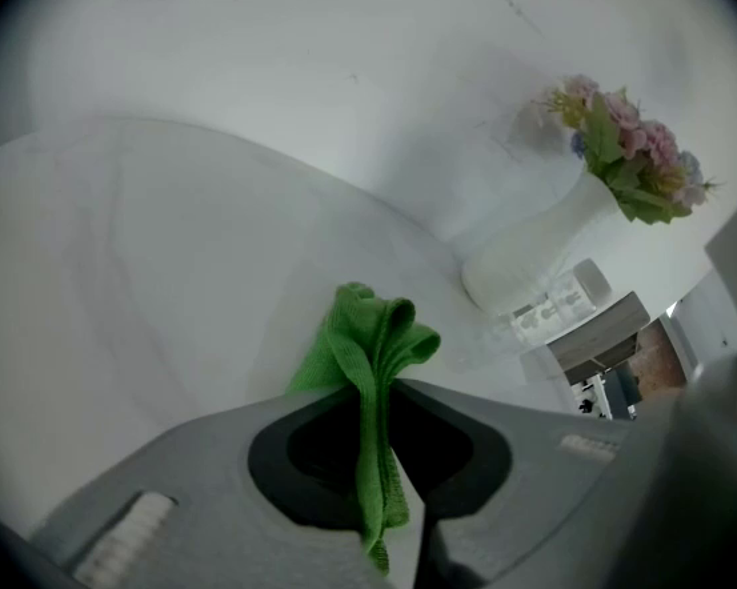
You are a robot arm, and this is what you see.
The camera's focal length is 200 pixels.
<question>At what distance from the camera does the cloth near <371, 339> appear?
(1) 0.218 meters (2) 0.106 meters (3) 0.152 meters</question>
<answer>(2)</answer>
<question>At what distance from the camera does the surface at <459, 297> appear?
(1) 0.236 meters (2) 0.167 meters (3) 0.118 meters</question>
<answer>(1)</answer>
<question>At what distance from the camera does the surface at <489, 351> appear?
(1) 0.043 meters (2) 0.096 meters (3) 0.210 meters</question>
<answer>(3)</answer>
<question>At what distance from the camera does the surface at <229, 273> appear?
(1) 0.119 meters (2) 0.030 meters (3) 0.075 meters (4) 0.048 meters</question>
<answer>(1)</answer>
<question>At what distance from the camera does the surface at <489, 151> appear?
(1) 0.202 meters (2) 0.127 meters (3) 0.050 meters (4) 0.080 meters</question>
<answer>(1)</answer>
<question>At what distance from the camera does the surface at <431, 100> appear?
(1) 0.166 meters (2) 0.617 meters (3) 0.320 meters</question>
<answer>(1)</answer>
